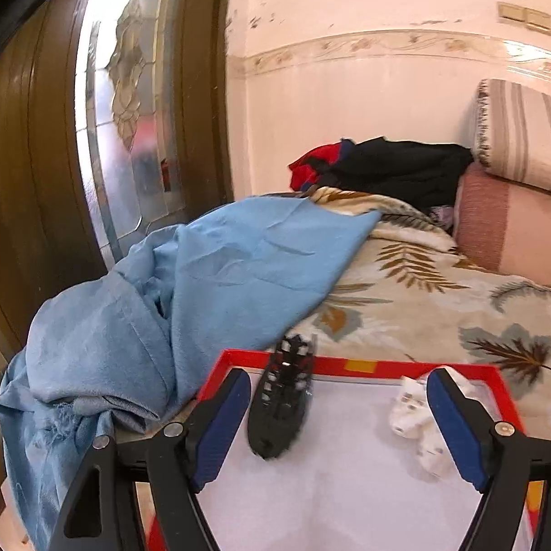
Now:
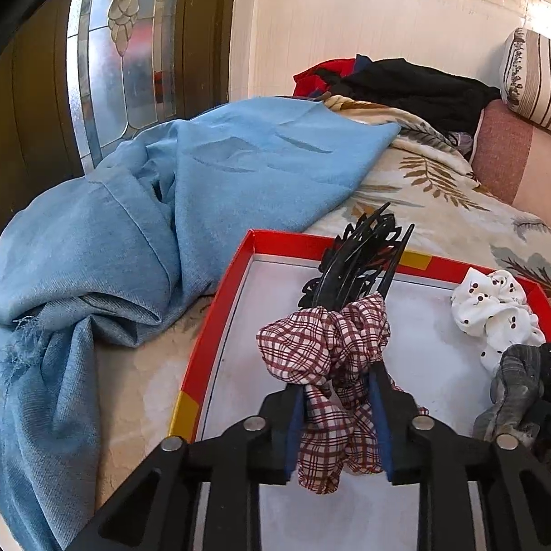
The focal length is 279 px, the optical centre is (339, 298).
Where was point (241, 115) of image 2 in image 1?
[235, 218]
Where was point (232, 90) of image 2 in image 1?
[235, 182]
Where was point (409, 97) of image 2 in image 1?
[389, 179]
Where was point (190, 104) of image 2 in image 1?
[197, 196]
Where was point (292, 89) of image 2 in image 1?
[288, 178]
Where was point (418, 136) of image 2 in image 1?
[399, 220]
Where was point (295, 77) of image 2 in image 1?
[290, 167]
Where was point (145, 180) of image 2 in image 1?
[149, 298]
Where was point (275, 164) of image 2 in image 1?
[259, 275]
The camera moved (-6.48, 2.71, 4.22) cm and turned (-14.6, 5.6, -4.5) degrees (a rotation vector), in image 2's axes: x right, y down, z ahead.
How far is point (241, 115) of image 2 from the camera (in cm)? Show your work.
In image 1: (235, 218)
Lens distortion: too large to triangulate
Depth ≈ 40.6 cm
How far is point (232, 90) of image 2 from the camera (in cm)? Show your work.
In image 1: (235, 182)
Lens distortion: too large to triangulate
Depth ≈ 76.4 cm
